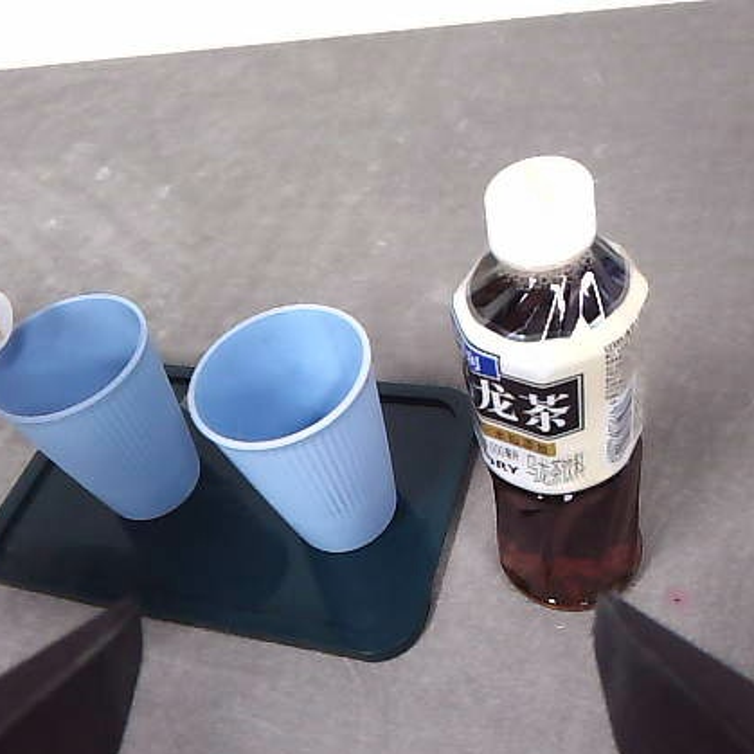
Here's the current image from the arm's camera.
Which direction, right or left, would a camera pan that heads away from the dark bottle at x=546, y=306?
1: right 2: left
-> 2
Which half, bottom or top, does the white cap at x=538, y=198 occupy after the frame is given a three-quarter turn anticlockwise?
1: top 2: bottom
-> 2
